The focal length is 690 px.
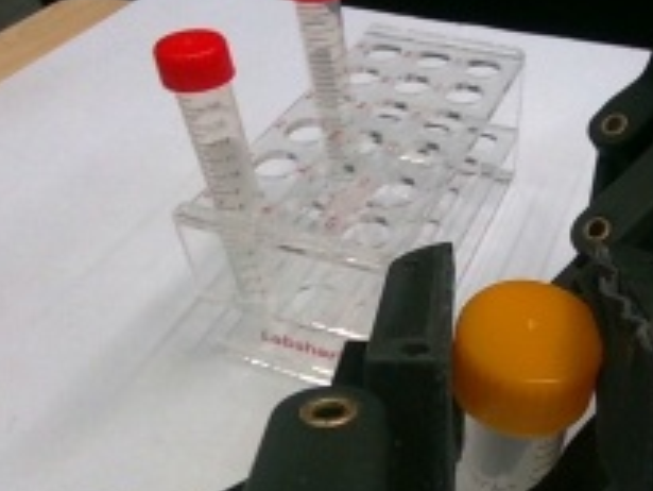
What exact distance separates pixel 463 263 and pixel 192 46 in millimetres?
158

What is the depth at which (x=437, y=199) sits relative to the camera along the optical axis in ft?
0.790

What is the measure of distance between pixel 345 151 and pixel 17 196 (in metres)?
0.204

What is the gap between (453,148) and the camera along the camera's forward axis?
262 millimetres

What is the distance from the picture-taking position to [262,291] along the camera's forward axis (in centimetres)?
26.4

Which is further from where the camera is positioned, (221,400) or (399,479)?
(221,400)

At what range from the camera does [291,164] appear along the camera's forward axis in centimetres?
27.3

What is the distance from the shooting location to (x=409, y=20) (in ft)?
1.674

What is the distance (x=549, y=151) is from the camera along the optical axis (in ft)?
1.218

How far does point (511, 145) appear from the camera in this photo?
0.339m

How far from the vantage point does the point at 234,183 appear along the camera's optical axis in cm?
23.5

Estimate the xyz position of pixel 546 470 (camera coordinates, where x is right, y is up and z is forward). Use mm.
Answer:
(35, -36, 105)

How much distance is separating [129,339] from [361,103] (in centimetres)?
13.6

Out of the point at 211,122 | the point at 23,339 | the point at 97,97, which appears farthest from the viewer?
the point at 97,97

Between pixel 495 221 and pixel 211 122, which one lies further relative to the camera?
pixel 495 221

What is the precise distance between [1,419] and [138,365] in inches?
1.97

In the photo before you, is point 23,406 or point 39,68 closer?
point 23,406

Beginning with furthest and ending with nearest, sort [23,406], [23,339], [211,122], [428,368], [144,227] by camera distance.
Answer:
[144,227] → [23,339] → [23,406] → [211,122] → [428,368]

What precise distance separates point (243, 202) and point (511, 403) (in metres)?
0.168

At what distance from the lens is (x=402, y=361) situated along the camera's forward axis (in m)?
0.073

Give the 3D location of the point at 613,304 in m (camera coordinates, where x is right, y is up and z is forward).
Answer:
(0.036, -0.007, 0.083)

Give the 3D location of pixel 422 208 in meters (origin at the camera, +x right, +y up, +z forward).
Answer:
(0.034, 0.013, 0.238)

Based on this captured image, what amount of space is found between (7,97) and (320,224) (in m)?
0.318
